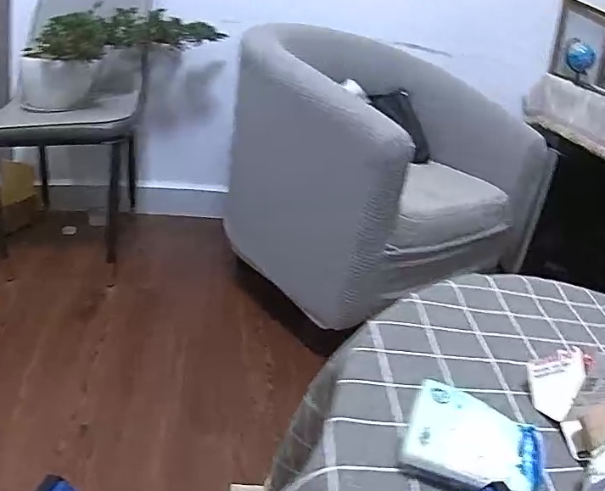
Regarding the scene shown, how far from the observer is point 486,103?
135.6 cm

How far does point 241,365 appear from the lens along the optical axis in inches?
42.74

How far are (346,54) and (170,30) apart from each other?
489 mm

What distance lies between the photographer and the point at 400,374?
0.305 m

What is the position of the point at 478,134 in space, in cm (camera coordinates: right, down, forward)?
(47.7, -31.6, 135.4)

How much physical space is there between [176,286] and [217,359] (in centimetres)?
32.1

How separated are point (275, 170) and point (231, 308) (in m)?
0.376

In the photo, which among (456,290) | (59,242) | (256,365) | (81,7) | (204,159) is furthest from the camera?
(204,159)

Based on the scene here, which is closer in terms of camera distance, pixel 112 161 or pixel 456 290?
pixel 456 290

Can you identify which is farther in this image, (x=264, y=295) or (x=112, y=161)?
(x=264, y=295)

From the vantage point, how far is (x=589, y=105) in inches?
53.57

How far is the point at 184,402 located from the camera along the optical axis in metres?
0.959

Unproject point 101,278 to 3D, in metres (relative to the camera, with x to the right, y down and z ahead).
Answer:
(-0.534, 0.076, 1.318)

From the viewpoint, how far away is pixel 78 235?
1531mm

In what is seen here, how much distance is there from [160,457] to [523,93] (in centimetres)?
159.8

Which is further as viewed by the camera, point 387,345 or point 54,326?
point 54,326

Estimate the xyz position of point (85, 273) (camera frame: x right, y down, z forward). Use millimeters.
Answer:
(-589, 62, 1334)

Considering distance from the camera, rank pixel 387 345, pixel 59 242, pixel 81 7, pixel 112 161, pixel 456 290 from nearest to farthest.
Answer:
pixel 387 345 < pixel 456 290 < pixel 112 161 < pixel 81 7 < pixel 59 242

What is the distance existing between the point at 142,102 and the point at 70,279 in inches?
21.94

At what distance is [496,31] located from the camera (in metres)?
1.557

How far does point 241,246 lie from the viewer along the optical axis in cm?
126.4

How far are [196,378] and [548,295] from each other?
77.2cm

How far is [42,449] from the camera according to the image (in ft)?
2.572
